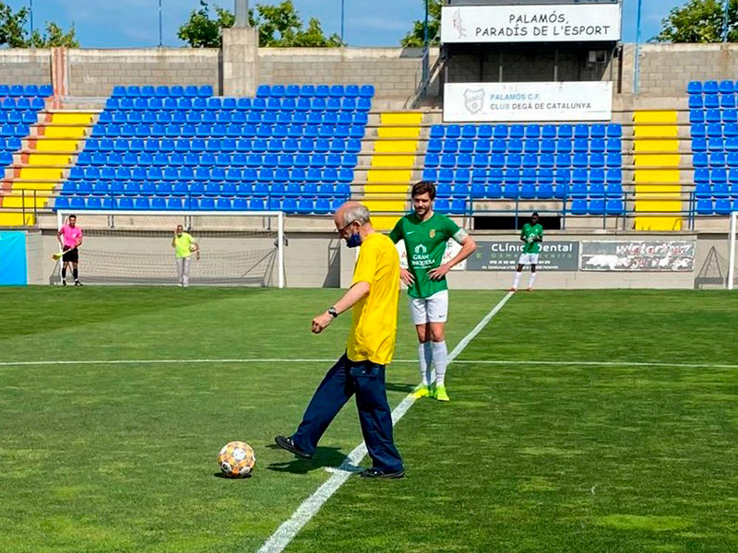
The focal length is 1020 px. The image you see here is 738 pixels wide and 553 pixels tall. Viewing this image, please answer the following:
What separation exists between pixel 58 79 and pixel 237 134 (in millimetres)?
9479

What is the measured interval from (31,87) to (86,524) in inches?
1521

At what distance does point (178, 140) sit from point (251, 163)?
10.8 ft

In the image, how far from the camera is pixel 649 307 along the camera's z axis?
882 inches

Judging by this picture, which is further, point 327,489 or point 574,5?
point 574,5

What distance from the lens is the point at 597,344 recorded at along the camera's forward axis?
15773mm

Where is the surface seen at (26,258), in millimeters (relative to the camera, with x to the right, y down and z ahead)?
(-10473, -550, 31141)

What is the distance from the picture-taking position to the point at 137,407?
33.8 ft

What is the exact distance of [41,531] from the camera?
242 inches

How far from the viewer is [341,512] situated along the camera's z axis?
6.47m

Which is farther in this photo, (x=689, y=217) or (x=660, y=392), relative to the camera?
(x=689, y=217)

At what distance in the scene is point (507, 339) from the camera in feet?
53.7

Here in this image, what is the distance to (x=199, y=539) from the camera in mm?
5938

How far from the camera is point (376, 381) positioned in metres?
7.16

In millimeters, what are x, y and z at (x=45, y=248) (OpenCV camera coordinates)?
(-10119, -881, 31891)

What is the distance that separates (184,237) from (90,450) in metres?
21.3

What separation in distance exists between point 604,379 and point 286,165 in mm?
25282

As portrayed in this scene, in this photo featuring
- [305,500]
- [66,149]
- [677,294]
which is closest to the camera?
[305,500]

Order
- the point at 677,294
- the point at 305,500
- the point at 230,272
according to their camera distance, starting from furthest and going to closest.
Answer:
1. the point at 230,272
2. the point at 677,294
3. the point at 305,500

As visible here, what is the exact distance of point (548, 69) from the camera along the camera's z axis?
38.8 meters

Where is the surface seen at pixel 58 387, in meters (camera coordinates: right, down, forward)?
(-3.54, 1.27, 11.62)

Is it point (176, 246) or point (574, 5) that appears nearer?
point (176, 246)

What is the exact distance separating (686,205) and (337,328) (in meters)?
18.6
